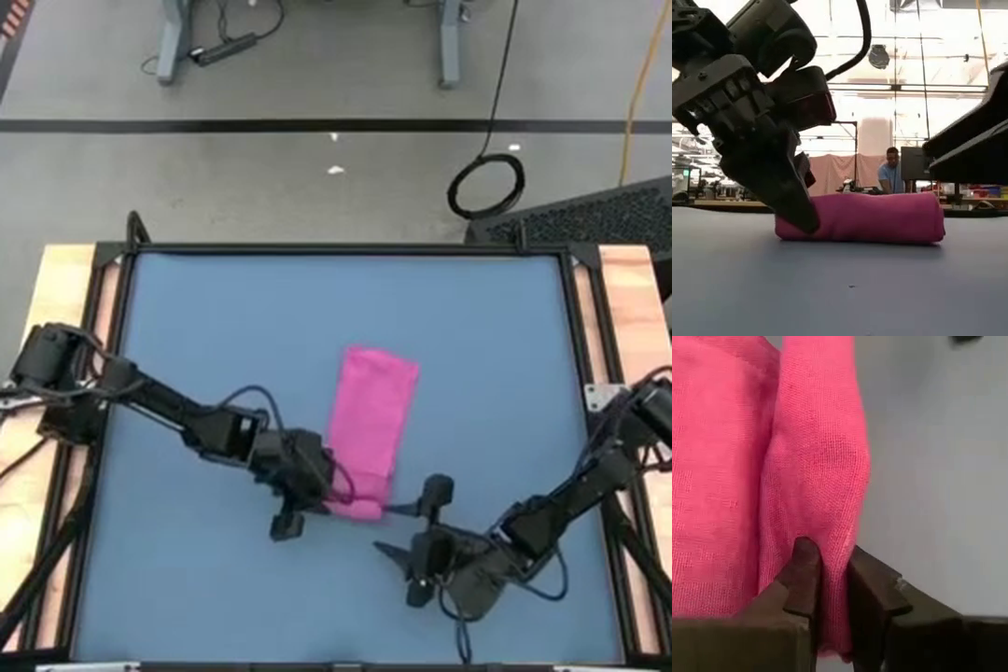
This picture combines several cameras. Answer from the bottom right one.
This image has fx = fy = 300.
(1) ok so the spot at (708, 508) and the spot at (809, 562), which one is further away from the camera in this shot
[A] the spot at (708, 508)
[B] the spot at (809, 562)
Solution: A
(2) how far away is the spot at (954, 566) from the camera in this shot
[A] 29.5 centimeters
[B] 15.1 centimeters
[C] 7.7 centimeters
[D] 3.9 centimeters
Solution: B
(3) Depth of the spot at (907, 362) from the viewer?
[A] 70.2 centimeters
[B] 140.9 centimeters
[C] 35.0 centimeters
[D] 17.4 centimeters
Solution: D
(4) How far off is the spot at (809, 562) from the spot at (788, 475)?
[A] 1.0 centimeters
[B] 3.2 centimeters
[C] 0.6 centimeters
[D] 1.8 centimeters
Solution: B
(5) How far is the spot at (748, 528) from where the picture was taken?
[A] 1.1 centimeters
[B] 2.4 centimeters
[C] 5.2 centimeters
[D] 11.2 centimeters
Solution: D
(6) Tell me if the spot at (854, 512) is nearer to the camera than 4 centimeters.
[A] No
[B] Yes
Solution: A
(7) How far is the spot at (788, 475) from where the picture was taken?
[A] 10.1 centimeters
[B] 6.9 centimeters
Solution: A
